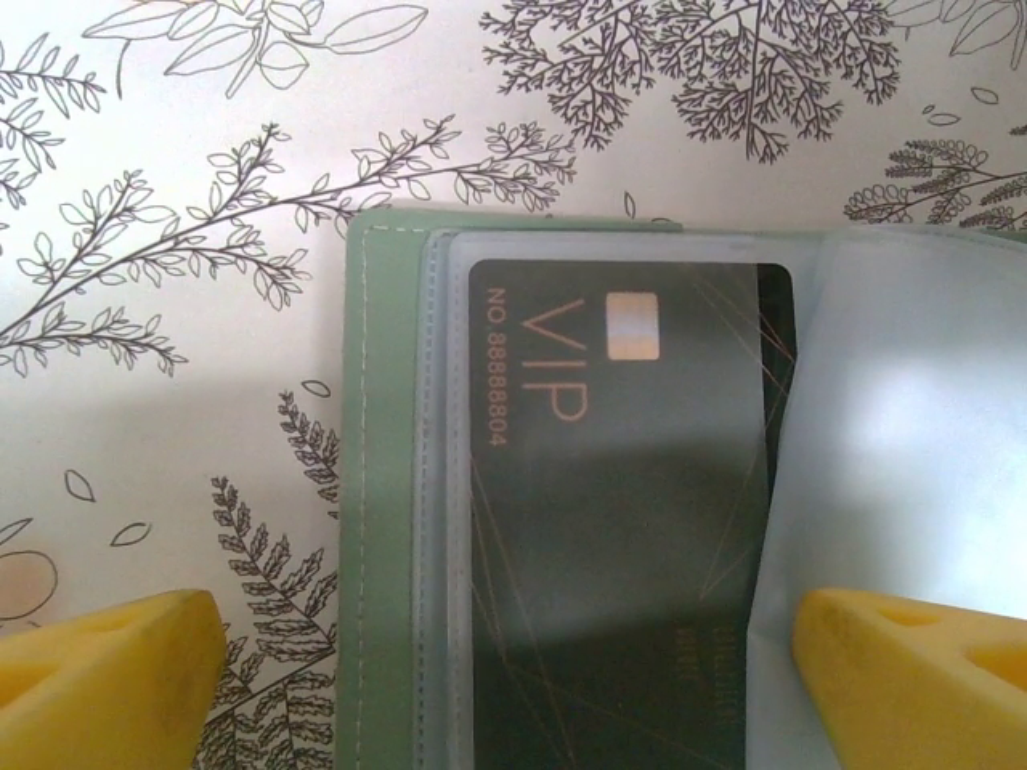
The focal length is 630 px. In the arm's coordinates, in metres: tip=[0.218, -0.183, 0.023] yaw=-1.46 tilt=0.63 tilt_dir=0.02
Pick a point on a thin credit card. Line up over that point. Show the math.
Thin credit card: pixel (629, 380)
Spot straight below the gripper: (529, 612)
Gap right in the picture ≈ 0.017 m
Gap up in the picture ≈ 0.035 m
Picture right, in the arm's axes = (cos(yaw), sin(yaw)) = (cos(-1.46), sin(-1.46)) = (0.111, -0.994)
Picture up, in the arm's axes = (-sin(yaw), cos(yaw)) = (0.994, 0.111)
Move = gap right · picture right + gap up · picture up = 0.017 · (0.111, -0.994) + 0.035 · (0.994, 0.111) = (0.037, -0.013) m
New position = tip + move = (0.218, -0.183) + (0.037, -0.013) = (0.255, -0.196) m
Distance to move = √(0.037² + (-0.013)²) = 0.039 m
Already lined up (within 0.02 m)? 0.039 ≥ 0.02, so no
